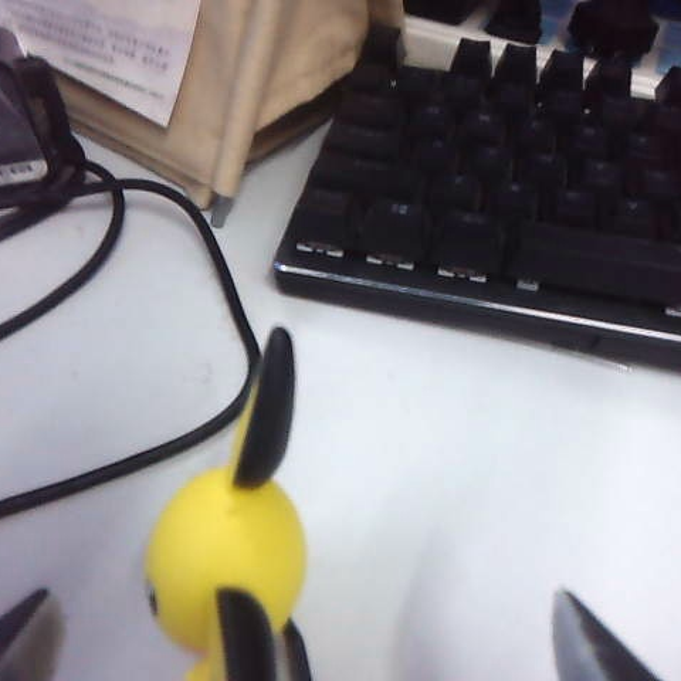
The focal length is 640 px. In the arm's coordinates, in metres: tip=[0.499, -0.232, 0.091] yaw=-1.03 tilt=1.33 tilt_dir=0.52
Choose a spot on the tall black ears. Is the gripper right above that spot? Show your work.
Tall black ears: pixel (267, 412)
Going straight down, the gripper lands at: (300, 622)
Error right in the picture ≈ -0.009 m
Error up in the picture ≈ 0.028 m
Picture right, in the arm's axes = (cos(yaw), sin(yaw)) = (cos(-1.03), sin(-1.03)) = (0.515, -0.857)
Picture up, in the arm's axes = (-sin(yaw), cos(yaw)) = (0.857, 0.515)
Move = error right · picture right + error up · picture up = -0.009 · (0.515, -0.857) + 0.028 · (0.857, 0.515) = (0.019, 0.022) m
New position = tip + move = (0.499, -0.232) + (0.019, 0.022) = (0.518, -0.210) m
Length of the move = √(0.019² + 0.022²) = 0.029 m
Lined up (within 0.02 m)? 0.029 ≥ 0.02, so no
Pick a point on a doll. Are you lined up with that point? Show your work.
Doll: pixel (226, 559)
Going straight down, the gripper lands at: (300, 622)
Error right in the picture ≈ -0.014 m
Error up in the picture ≈ 0.010 m
Picture right, in the arm's axes = (cos(yaw), sin(yaw)) = (cos(-1.03), sin(-1.03)) = (0.515, -0.857)
Picture up, in the arm's axes = (-sin(yaw), cos(yaw)) = (0.857, 0.515)
Move = error right · picture right + error up · picture up = -0.014 · (0.515, -0.857) + 0.010 · (0.857, 0.515) = (0.001, 0.017) m
New position = tip + move = (0.499, -0.232) + (0.001, 0.017) = (0.500, -0.215) m
Length of the move = √(0.001² + 0.017²) = 0.017 m
Lined up (within 0.02 m)? 0.017 < 0.02, so yes
